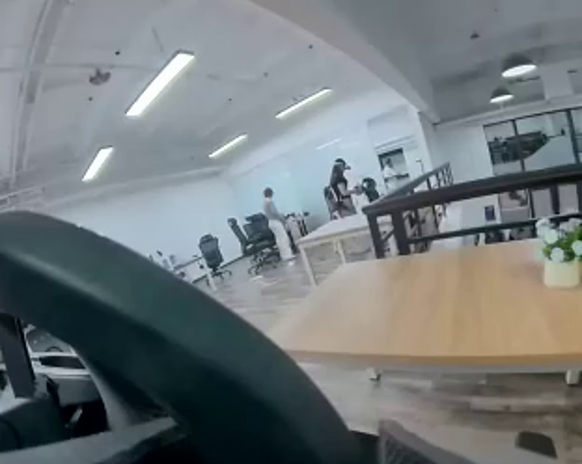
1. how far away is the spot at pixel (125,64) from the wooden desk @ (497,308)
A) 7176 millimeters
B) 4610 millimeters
B)
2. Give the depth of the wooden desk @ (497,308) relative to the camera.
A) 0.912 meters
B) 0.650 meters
B)
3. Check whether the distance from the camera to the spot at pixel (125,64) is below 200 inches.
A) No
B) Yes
B)
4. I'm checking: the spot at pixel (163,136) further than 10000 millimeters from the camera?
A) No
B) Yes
A)
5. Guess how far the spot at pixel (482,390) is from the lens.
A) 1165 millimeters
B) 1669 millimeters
A)
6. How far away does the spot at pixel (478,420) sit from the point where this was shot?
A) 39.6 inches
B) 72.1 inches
A)
